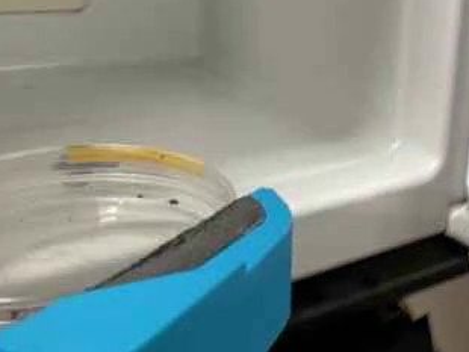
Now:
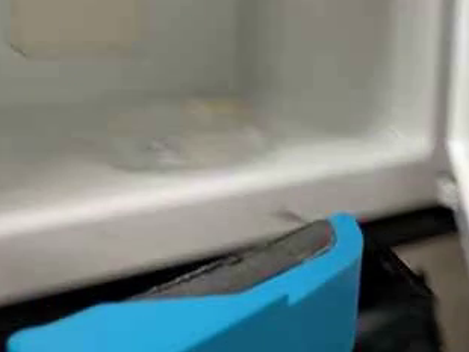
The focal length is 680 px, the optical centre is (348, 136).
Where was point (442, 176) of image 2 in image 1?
[457, 204]
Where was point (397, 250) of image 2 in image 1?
[401, 297]
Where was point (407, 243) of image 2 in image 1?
[415, 291]
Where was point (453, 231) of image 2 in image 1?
[466, 268]
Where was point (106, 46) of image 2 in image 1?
[33, 6]
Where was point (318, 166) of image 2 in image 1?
[298, 200]
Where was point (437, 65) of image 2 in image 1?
[454, 61]
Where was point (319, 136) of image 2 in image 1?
[299, 139]
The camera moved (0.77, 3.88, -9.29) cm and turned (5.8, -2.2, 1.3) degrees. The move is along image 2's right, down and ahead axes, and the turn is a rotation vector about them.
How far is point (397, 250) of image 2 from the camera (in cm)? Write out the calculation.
Match in image 1: (401, 297)
Lens distortion: small
With the camera's turn undone = (401, 297) rotated by (-5.8, 2.2, -1.3) degrees = (434, 371)
Disparity in y = 371 - 250 = 121 px
Pixels from centre = 371 - 136 = 235 px
Depth = (focal length × move down - pixels from centre × move ahead) / disparity = (680 × 3.88 - 235 × (-9.29)) / 121 = (2638.4 - (-2183.15)) / 121 = 4821.55 / 121 = 39.8 cm
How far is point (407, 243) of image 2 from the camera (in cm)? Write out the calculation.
Match in image 1: (415, 291)
Lens distortion: small
With the camera's turn undone = (415, 291) rotated by (-5.8, 2.2, -1.3) degrees = (448, 364)
Disparity in y = 364 - 243 = 121 px
Pixels from centre = 364 - 136 = 228 px
Depth = (focal length × move down - pixels from centre × move ahead) / disparity = (680 × 3.88 - 228 × (-9.29)) / 121 = (2638.4 - (-2118.12)) / 121 = 4756.52 / 121 = 39.3 cm
